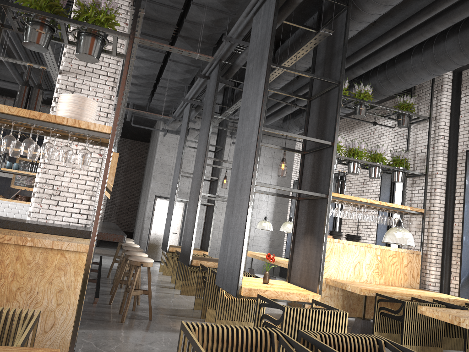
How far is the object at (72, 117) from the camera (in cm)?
367.1
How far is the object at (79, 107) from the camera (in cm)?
368.5
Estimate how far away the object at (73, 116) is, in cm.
367.3
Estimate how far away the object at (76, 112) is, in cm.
367.9
